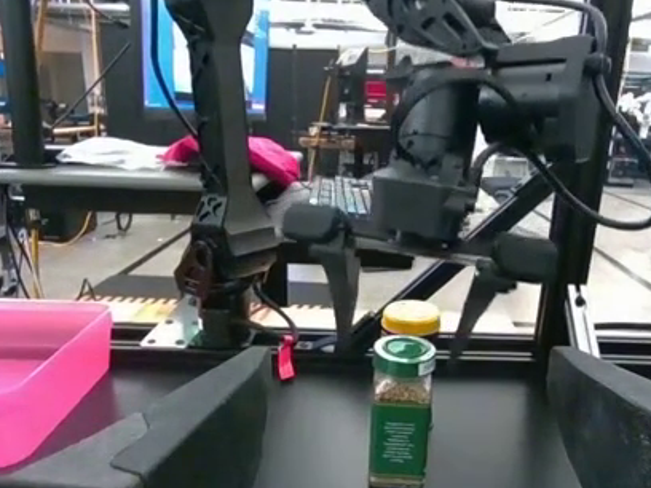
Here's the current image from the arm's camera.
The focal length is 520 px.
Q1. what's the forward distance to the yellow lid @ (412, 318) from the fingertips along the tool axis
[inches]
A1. 11.2in

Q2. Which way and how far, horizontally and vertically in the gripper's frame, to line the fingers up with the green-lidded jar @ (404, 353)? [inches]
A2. right by 0.6in / down by 4.6in

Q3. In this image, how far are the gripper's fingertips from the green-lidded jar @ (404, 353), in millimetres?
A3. 255mm

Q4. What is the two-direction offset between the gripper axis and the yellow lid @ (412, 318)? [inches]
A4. right by 1.0in / down by 4.6in

